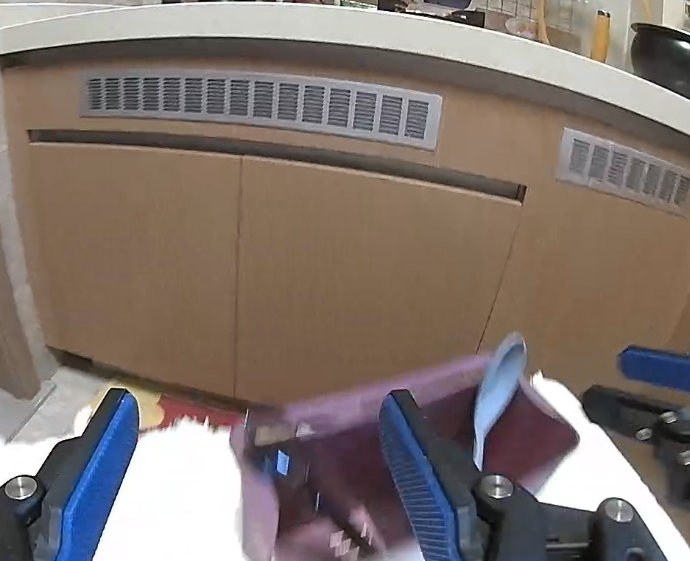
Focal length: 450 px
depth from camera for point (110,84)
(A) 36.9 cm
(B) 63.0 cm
(B) 63.0 cm
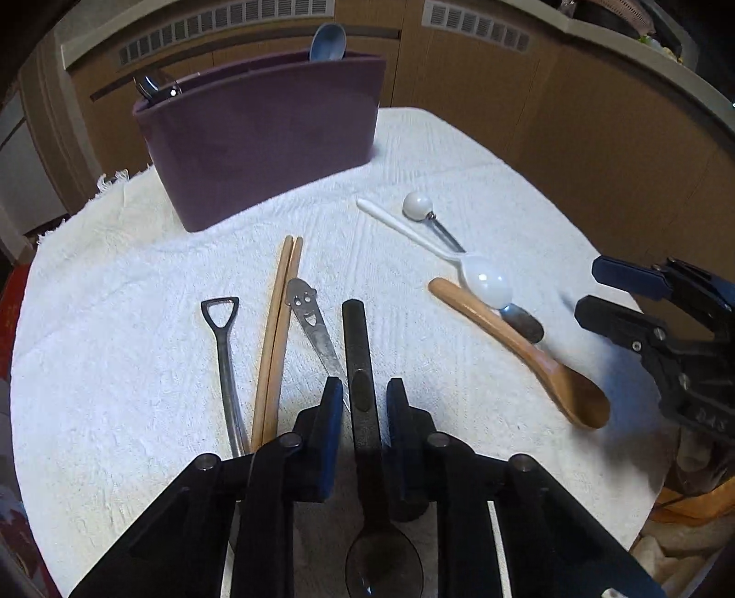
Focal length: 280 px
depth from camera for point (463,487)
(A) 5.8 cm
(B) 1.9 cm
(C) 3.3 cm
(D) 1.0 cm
(A) 5.8 cm
